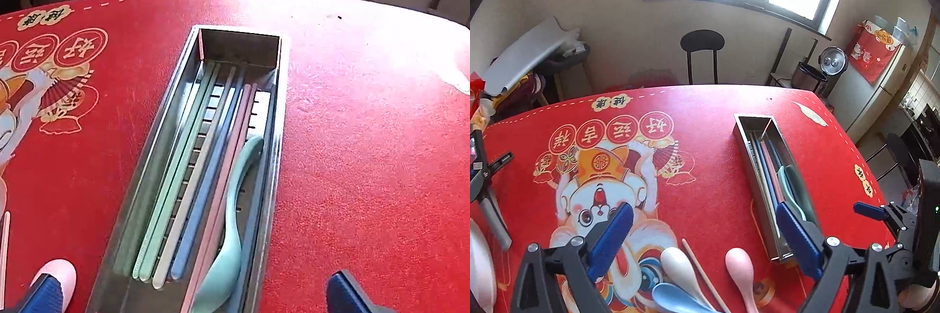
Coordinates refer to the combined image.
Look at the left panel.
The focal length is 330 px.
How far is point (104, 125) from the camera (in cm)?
30.5
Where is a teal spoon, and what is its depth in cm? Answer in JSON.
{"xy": [229, 244], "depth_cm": 20.1}
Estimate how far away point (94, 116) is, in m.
0.313
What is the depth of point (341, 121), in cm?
28.2
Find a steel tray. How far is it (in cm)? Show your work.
Pixel: (140, 172)
Edges: (133, 177), (272, 203)
Apparent span = √((272 - 133)² + (203 - 177)²) = 141 px
Real span ≈ 9.4 cm
Depth = focal length · real span / apparent span = 330 · 9.4 / 141 = 22.0 cm
